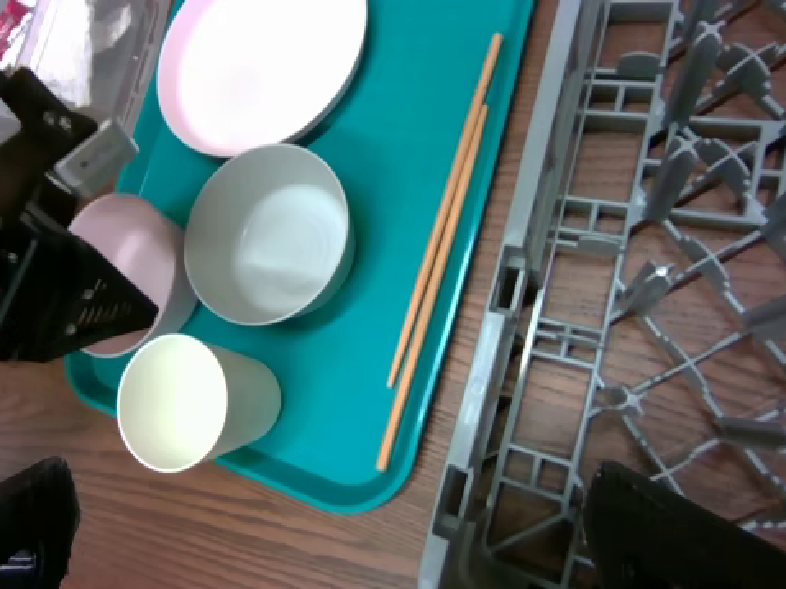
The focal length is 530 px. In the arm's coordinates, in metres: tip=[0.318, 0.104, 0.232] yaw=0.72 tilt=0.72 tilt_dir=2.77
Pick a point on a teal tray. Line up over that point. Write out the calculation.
Teal tray: pixel (386, 138)
Where the gripper would land: (455, 438)
Error right in the picture ≈ -0.057 m
Error up in the picture ≈ 0.195 m
Picture right, in the arm's axes = (cos(yaw), sin(yaw)) = (cos(0.72), sin(0.72)) = (0.752, 0.659)
Picture up, in the arm's axes = (-sin(yaw), cos(yaw)) = (-0.659, 0.752)
Move = error right × picture right + error up × picture up = -0.057 × (0.752, 0.659) + 0.195 × (-0.659, 0.752) = (-0.171, 0.109) m
Goal = tip + move = (0.318, 0.104) + (-0.171, 0.109) = (0.147, 0.213) m
Distance to move = √((-0.171)² + 0.109²) = 0.203 m
Lined up before the move (within 0.02 m)? 0.203 ≥ 0.02, so no
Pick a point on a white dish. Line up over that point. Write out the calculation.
White dish: pixel (258, 59)
Where the gripper would land: (455, 438)
Error right in the picture ≈ -0.162 m
Error up in the picture ≈ 0.283 m
Picture right, in the arm's axes = (cos(yaw), sin(yaw)) = (cos(0.72), sin(0.72)) = (0.752, 0.659)
Picture up, in the arm's axes = (-sin(yaw), cos(yaw)) = (-0.659, 0.752)
Move = error right × picture right + error up × picture up = -0.162 × (0.752, 0.659) + 0.283 × (-0.659, 0.752) = (-0.308, 0.106) m
Goal = tip + move = (0.318, 0.104) + (-0.308, 0.106) = (0.010, 0.210) m
Distance to move = √((-0.308)² + 0.106²) = 0.326 m
Lined up before the move (within 0.02 m)? 0.326 ≥ 0.02, so no
